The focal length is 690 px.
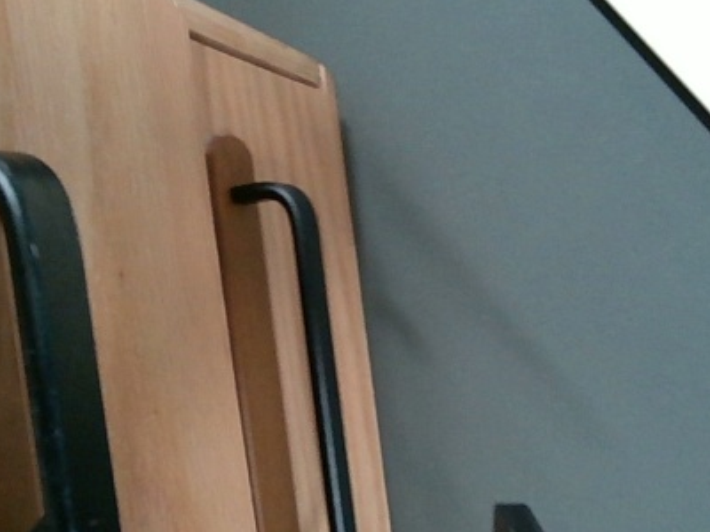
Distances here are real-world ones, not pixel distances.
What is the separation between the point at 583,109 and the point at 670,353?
0.422ft

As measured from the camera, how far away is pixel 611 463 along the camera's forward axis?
353 mm

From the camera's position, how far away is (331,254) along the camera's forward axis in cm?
36.3

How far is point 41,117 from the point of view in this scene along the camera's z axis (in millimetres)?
183

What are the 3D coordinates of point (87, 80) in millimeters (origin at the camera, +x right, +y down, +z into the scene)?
(-80, -56, 202)

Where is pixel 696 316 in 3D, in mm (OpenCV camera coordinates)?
(164, 25, 334)

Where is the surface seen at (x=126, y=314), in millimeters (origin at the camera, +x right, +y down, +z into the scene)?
(-70, 15, 206)

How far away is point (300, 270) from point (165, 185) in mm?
65

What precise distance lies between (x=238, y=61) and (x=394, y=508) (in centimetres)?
26.5

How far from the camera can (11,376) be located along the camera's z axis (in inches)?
6.16

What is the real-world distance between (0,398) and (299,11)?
31.2 centimetres

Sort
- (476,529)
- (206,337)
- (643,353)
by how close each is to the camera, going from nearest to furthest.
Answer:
(206,337), (643,353), (476,529)

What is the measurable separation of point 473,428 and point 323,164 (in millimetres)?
167

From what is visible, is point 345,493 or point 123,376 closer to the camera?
point 123,376

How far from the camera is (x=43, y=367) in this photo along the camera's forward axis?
0.380ft

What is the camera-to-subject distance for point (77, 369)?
121 mm

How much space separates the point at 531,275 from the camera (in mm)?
362

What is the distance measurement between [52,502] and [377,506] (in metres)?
0.291

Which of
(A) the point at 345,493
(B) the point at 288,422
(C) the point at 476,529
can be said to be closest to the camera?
(A) the point at 345,493

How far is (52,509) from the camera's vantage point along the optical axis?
0.379 ft

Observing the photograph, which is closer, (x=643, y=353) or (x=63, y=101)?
(x=63, y=101)

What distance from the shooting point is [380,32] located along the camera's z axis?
0.385 meters

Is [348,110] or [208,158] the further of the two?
[348,110]
